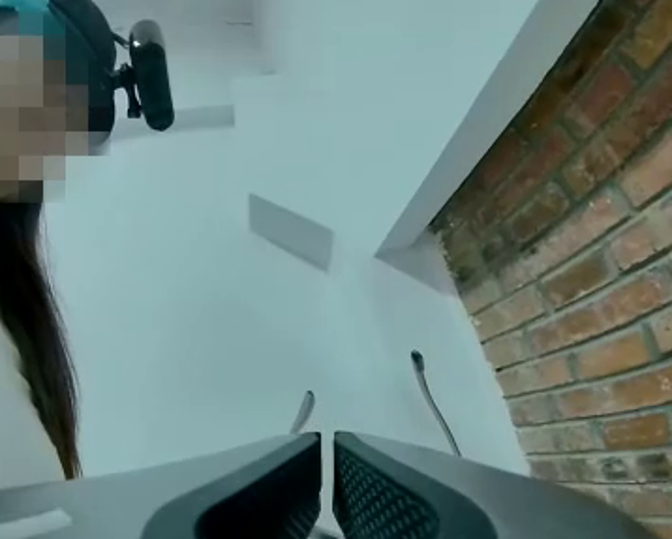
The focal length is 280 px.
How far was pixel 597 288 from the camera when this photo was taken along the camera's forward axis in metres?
0.310

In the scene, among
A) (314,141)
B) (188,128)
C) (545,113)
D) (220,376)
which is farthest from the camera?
(188,128)

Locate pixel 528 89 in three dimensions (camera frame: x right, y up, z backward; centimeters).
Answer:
(25.0, 24.1, -30.1)

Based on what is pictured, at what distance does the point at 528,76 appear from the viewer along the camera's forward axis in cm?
28.0

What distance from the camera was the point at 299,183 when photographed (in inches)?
25.90

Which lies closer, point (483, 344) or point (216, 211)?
point (483, 344)

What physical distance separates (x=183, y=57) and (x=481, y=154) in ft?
4.288

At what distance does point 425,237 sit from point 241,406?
53.7cm

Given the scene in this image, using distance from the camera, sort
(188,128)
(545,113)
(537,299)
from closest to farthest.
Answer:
1. (545,113)
2. (537,299)
3. (188,128)

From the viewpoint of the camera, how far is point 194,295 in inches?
23.04

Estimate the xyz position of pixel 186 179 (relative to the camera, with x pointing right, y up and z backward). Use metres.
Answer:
(-0.414, 0.257, -0.729)

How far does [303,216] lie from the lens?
2.035ft

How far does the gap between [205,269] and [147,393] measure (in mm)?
295

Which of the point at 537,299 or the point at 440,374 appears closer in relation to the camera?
the point at 537,299

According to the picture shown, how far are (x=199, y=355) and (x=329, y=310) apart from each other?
0.288 meters

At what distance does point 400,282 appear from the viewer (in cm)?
58.6

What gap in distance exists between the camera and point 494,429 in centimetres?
45.6

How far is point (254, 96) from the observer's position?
84.3 cm

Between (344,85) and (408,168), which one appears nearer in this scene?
(408,168)

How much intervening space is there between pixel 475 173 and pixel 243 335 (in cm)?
56.1

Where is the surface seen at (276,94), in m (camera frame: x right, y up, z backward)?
(-0.191, 0.575, -0.853)

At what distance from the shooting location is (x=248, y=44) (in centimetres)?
109.8

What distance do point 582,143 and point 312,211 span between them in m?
0.507
